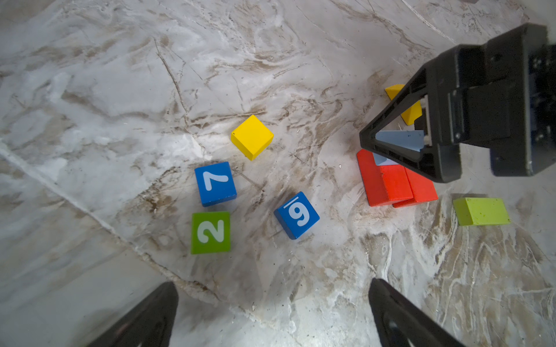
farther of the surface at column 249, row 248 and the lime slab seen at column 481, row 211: lime slab seen at column 481, row 211
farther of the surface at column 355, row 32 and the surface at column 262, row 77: surface at column 355, row 32
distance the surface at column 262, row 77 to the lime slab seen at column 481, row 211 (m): 0.296
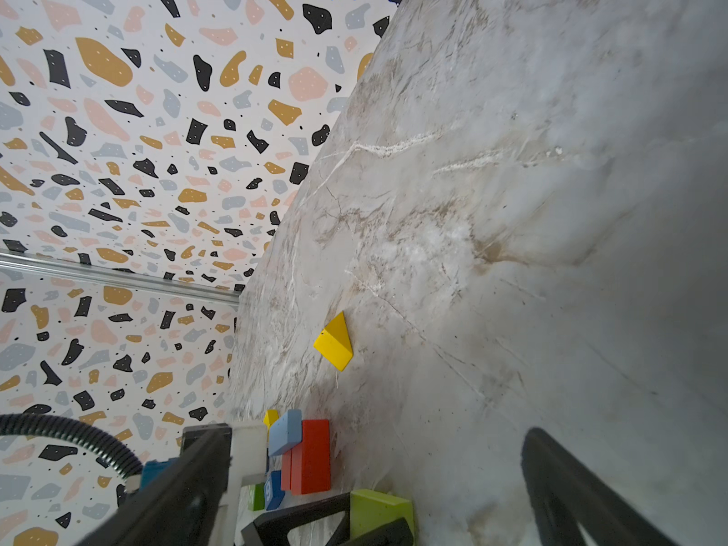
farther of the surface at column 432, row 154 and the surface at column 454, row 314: surface at column 432, row 154
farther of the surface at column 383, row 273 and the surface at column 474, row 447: surface at column 383, row 273
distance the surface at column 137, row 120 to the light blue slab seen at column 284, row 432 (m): 0.557
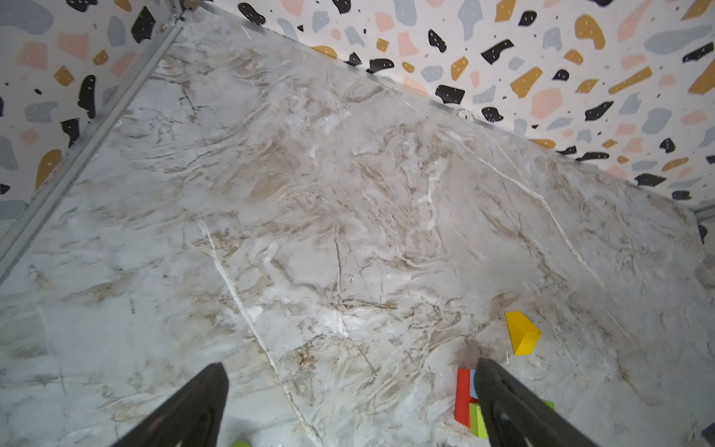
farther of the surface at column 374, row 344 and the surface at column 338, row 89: surface at column 338, row 89
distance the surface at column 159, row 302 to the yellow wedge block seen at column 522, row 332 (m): 0.476
